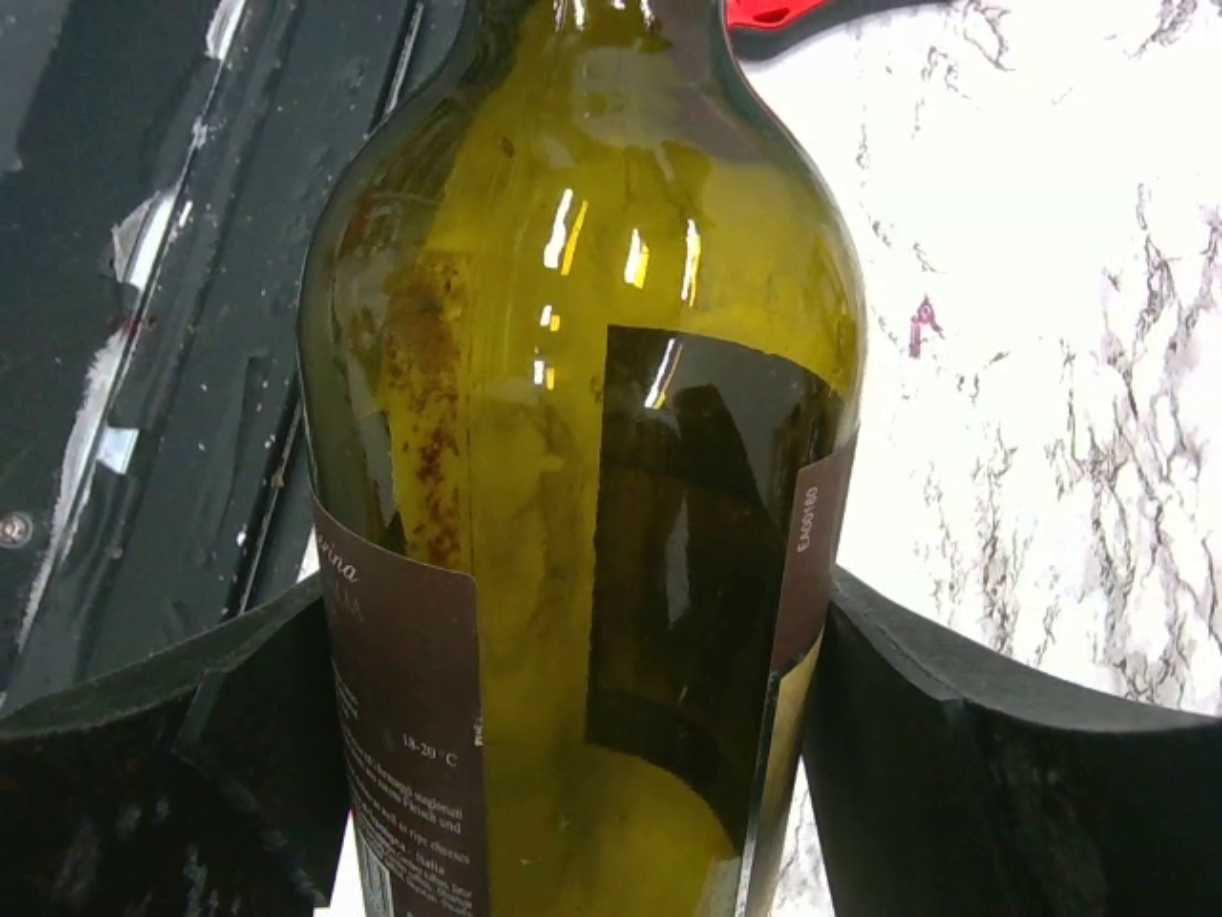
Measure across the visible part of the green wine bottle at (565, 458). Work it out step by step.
Actual size ≈ 6.2 cm
Opposite edges: (314, 458), (850, 458)
Apparent size = 850 − 314 = 536 px
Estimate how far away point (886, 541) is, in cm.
28.7
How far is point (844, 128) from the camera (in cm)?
31.3
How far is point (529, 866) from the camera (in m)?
0.09
